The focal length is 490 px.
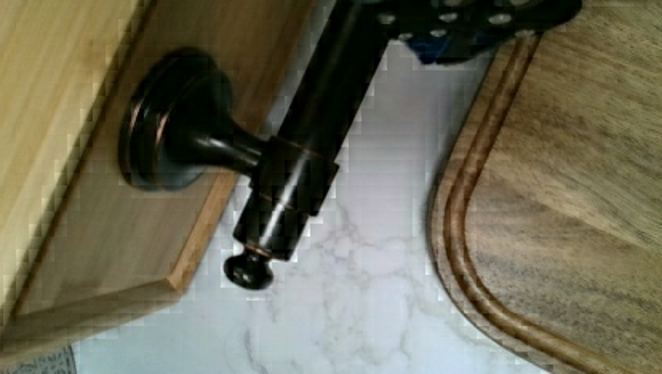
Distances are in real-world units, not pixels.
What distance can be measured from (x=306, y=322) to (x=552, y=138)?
0.467 feet

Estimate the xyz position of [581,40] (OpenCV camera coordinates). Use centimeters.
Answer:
(11.2, -6.6, 22.0)

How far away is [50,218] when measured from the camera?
125 millimetres

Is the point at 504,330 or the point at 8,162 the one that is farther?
the point at 504,330

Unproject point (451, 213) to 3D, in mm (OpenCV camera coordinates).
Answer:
(54, 12, 222)

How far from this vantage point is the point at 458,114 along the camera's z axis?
234 mm

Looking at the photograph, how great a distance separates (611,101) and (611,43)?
2.6 centimetres

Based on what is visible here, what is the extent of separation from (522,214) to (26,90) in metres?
0.190

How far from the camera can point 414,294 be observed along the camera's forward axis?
23.3cm

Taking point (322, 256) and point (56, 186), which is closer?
point (56, 186)

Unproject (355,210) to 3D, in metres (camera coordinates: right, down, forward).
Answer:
(0.012, 0.011, 0.240)

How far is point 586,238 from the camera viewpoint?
0.700 feet

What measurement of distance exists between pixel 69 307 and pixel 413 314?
14.5 centimetres

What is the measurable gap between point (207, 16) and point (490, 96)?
132mm

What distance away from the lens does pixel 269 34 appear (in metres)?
0.201

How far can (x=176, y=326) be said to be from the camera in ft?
0.818

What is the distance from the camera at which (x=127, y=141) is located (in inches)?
5.39

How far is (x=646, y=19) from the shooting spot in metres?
0.216

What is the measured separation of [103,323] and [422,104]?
0.164 m

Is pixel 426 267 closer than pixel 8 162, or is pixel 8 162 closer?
pixel 8 162

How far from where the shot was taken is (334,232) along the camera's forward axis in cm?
24.1
